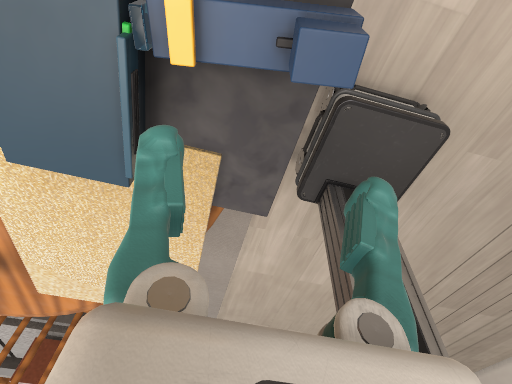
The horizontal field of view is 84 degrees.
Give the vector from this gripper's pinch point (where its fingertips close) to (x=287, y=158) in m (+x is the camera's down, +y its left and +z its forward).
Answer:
(-0.036, -0.036, 0.256)

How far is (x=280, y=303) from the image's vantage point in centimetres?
220.3

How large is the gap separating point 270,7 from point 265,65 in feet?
0.15

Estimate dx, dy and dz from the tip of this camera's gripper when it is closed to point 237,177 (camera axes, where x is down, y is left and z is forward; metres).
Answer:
(-0.012, 0.032, 0.281)

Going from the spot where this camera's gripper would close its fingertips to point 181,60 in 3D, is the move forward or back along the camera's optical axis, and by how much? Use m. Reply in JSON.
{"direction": "forward", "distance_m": 0.125}

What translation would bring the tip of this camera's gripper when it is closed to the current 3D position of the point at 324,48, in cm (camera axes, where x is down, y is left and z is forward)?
(-9.8, -4.5, 8.9)

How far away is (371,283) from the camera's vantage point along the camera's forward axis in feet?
0.27

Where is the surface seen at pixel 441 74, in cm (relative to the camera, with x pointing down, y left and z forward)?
(-43.4, -68.6, 105.0)

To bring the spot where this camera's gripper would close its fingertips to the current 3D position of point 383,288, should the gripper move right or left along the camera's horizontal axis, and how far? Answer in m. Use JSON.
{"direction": "right", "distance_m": 0.031}

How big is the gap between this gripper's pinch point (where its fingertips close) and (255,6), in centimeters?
17.8

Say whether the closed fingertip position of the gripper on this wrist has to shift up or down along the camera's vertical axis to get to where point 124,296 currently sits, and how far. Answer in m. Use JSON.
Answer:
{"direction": "down", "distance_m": 0.032}

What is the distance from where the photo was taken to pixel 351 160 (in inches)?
40.27

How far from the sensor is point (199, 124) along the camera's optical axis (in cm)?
35.2

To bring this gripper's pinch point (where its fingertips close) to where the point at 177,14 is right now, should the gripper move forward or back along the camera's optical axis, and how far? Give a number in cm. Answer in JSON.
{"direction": "forward", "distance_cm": 10.3}

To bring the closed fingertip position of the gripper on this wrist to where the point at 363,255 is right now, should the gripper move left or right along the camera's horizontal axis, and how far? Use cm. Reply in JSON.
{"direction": "right", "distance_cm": 3.0}

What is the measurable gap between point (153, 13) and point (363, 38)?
171 millimetres

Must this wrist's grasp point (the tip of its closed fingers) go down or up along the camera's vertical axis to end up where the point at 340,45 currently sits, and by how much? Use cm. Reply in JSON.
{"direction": "up", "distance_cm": 10.0}

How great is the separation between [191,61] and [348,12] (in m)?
0.14

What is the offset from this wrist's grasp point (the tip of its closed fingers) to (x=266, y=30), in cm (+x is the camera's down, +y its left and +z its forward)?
(-12.8, -0.3, 11.9)

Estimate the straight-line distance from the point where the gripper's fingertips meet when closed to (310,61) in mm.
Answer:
137
